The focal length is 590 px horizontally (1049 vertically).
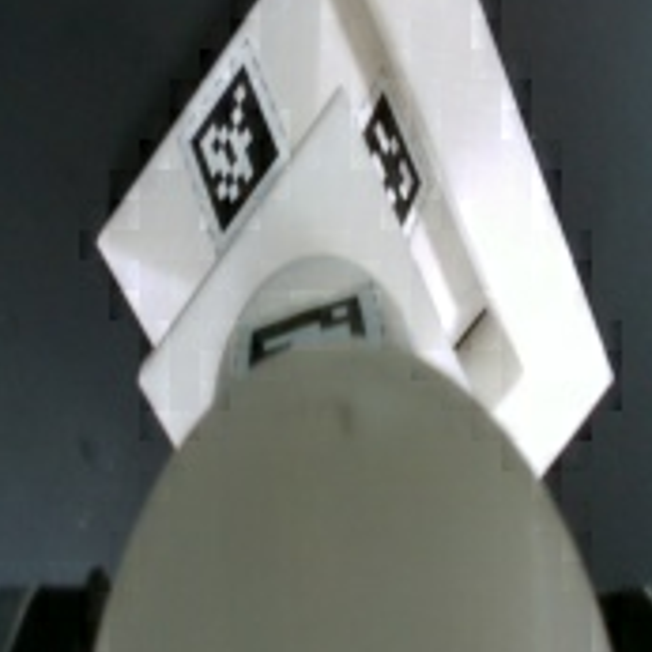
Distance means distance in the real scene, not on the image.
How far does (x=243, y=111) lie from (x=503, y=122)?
0.071 m

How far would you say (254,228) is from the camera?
126 millimetres

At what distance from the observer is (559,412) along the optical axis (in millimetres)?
179

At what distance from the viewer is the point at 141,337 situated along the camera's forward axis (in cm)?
19.2

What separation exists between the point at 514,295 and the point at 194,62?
10.1 cm

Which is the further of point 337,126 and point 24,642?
point 337,126

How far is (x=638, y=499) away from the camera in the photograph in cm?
22.6

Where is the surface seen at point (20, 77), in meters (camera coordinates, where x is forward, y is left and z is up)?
(0.173, 0.091, 0.042)

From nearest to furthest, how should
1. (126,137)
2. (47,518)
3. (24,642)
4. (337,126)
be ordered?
(24,642) → (337,126) → (126,137) → (47,518)

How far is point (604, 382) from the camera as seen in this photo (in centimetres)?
17.9

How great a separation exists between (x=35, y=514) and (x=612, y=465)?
20.4 cm

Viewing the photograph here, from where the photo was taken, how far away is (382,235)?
12.9 cm

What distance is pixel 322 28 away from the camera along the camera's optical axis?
164 millimetres

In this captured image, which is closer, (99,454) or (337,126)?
(337,126)

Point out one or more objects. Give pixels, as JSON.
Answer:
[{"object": "bulb", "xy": [341, 521]}]

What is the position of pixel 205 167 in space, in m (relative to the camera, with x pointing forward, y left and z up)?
(0.168, 0.034, 0.025)

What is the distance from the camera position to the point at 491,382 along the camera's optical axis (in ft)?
0.592

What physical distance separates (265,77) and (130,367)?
7.3 centimetres
